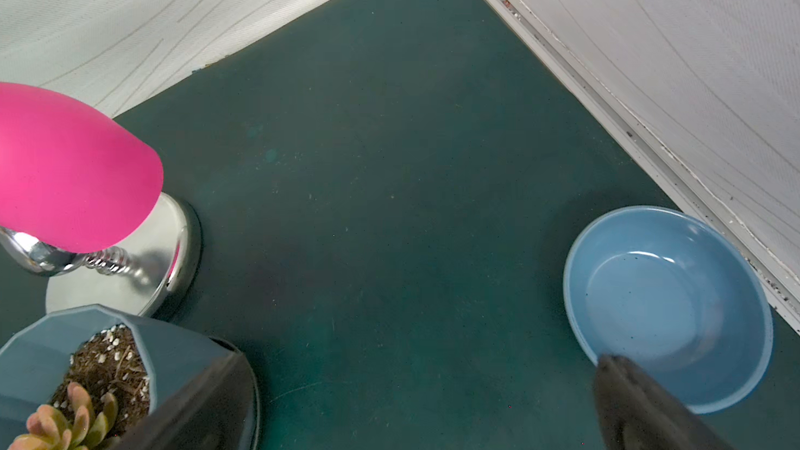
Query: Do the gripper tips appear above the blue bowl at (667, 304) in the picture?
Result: no
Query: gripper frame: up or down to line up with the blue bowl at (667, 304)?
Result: down
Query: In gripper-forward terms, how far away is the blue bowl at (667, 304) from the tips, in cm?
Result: 14.0
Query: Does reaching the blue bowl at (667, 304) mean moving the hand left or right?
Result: right
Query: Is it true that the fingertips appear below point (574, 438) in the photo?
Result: no
